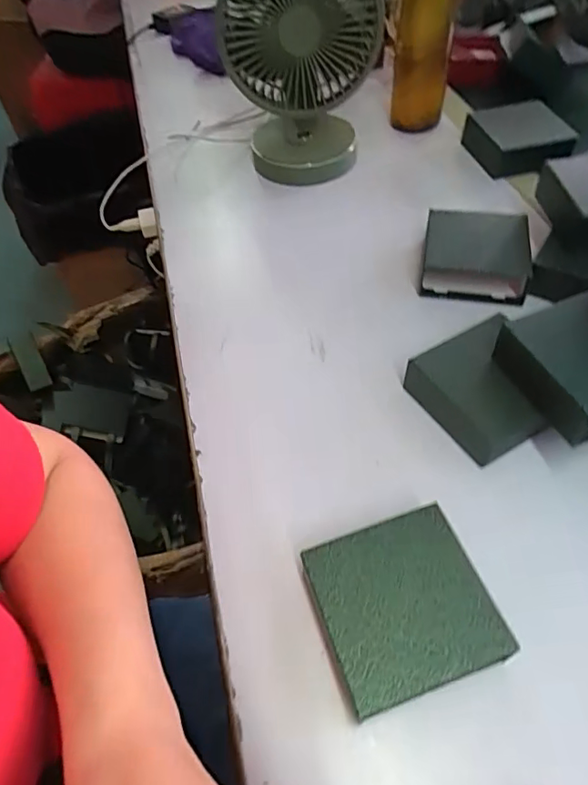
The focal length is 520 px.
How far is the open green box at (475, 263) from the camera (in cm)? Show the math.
Edge pixels: (422, 257), (531, 257)
Physical size ≈ 10.2 cm
Apparent size = 531 - 422 = 109 px
Distance from the camera = focal length · physical size / apparent size = 520 · 10.2 / 109 = 48.7 cm
